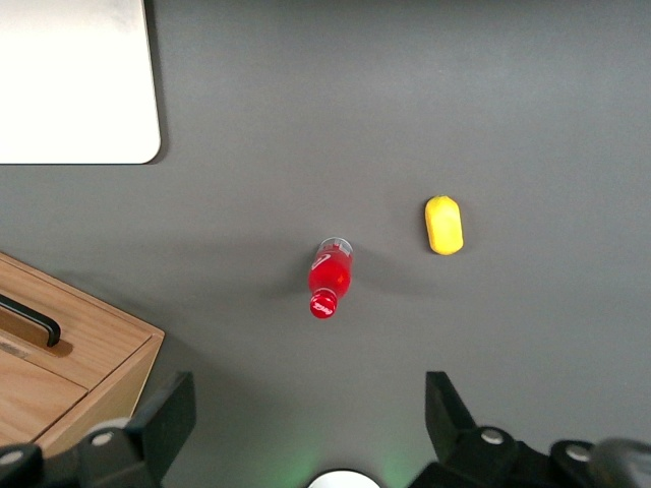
Operator: Report x, y, z in cm for the coke bottle, relative to the camera, with axes x forward, y left, z up.
Robot: [45.2, 0.1, -4.0]
